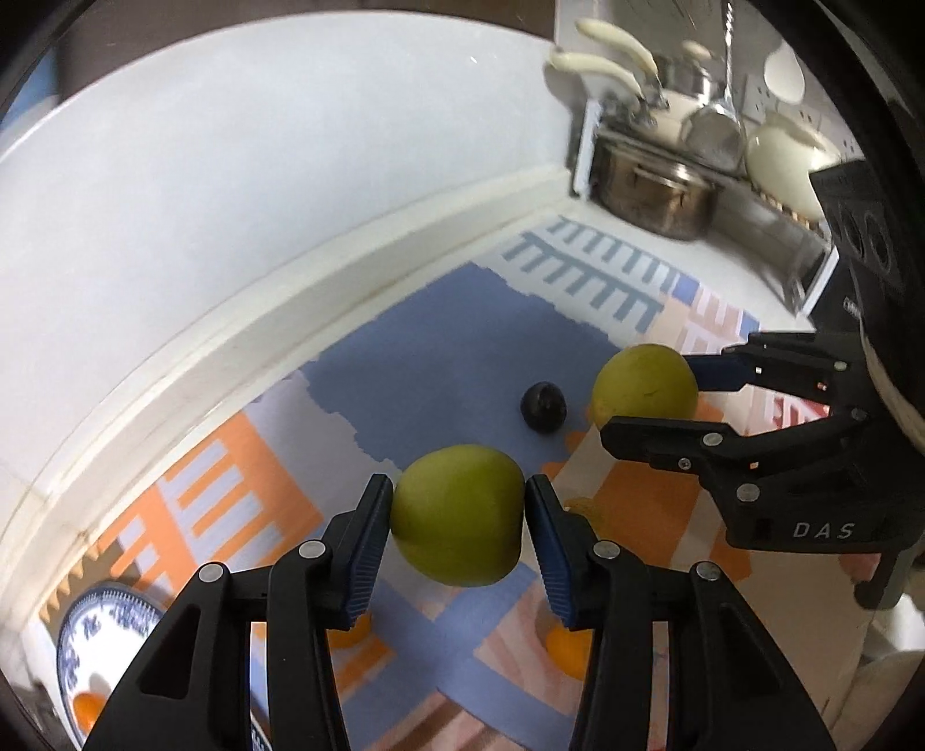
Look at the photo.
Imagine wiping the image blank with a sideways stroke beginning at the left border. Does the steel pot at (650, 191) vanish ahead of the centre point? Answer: No.
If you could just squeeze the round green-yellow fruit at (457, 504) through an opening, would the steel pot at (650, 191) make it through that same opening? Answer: No.
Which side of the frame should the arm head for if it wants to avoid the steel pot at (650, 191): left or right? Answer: Left.
